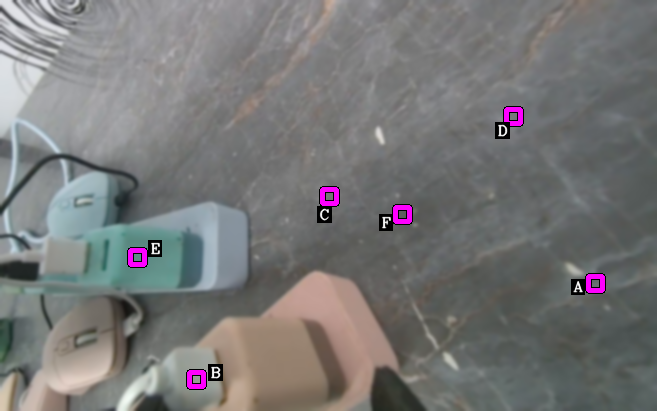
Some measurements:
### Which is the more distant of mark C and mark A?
mark C

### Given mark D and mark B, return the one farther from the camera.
mark D

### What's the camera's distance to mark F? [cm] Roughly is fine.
15

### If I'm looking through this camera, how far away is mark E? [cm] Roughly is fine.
13

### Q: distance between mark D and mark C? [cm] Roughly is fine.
8

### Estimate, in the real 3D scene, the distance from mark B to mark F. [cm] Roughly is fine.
10

